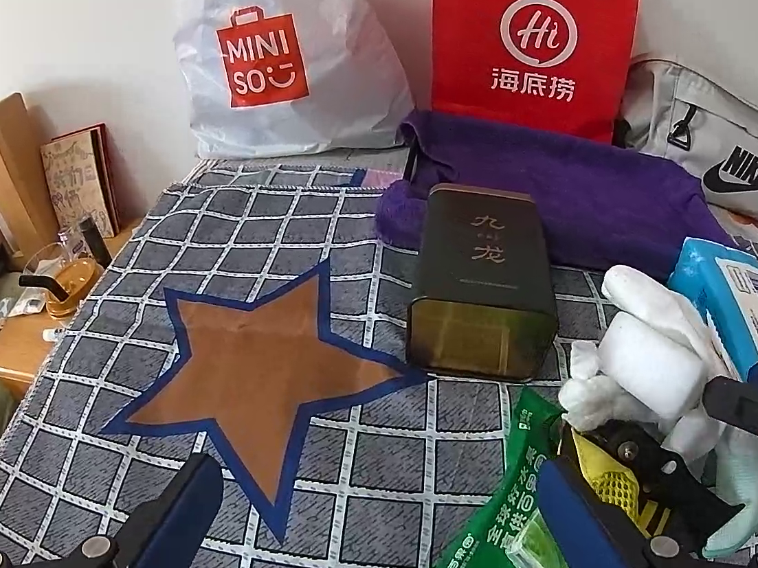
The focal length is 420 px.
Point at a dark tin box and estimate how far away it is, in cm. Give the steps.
Position in the image: (483, 314)
Endpoints: (415, 275), (553, 290)
Size in pixels = √((553 - 415)² + (290 - 275)²) = 139 px
Physical size ≈ 7.5 cm
Depth = focal length · physical size / size in pixels = 420 · 7.5 / 139 = 22.7 cm
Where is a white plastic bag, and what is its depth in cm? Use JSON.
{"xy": [288, 62], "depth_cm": 32.4}
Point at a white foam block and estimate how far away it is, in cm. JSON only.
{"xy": [651, 366], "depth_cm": 15.6}
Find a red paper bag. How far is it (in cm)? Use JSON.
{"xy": [532, 16], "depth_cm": 32.2}
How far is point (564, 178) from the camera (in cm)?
40.5
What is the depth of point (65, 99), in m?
0.50
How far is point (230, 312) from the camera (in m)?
0.28
